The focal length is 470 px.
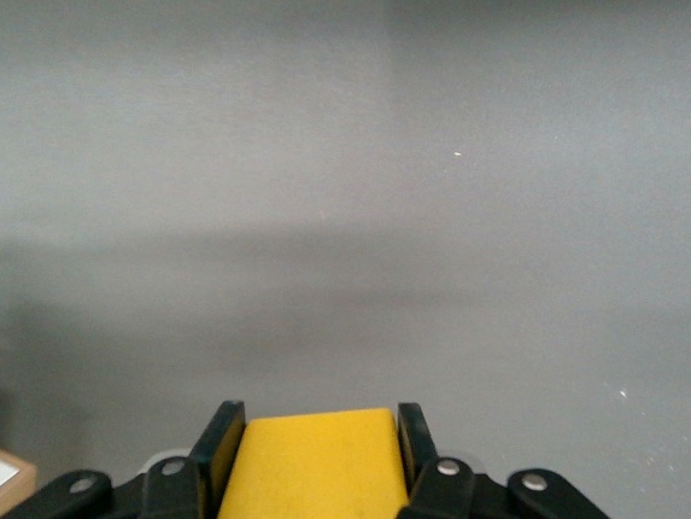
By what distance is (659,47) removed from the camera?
336 mm

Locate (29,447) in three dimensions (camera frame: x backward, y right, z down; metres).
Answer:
(-0.588, -0.407, 0.242)

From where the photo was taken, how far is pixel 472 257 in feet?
1.322

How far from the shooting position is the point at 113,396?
533 millimetres

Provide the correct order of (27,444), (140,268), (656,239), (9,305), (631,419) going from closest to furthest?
(656,239), (631,419), (140,268), (9,305), (27,444)

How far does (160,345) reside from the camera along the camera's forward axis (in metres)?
0.500

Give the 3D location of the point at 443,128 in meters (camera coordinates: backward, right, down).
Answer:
(-0.381, 0.079, -0.106)

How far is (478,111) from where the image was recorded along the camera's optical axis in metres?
0.372

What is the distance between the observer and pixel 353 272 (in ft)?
1.408

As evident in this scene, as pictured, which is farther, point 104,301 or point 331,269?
point 104,301

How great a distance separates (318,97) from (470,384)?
29.1cm

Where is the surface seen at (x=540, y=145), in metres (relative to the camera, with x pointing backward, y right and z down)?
(-0.368, 0.154, -0.090)

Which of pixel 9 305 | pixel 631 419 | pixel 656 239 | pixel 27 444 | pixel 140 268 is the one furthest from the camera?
pixel 27 444

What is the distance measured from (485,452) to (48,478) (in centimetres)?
55.2

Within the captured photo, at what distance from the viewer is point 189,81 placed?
41.7cm

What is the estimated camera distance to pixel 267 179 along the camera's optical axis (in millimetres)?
424

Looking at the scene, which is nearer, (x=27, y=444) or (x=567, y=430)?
(x=567, y=430)

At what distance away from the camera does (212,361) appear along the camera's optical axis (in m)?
0.490

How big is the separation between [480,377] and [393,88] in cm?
26.6

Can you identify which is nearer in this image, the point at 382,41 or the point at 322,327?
the point at 382,41

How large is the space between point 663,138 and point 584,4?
11.5 centimetres

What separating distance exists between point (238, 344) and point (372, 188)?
212mm

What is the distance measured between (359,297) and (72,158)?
12.53 inches
